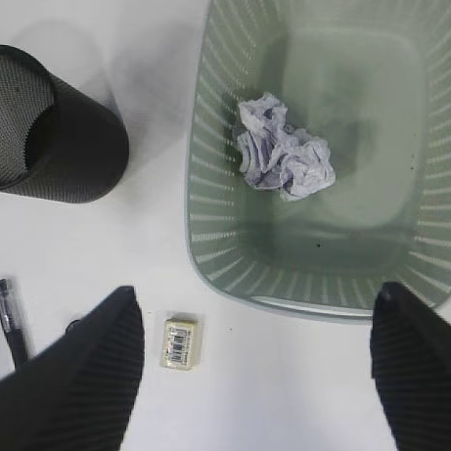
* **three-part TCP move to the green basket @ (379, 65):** 0.094 m to the right / 0.017 m up / 0.248 m forward
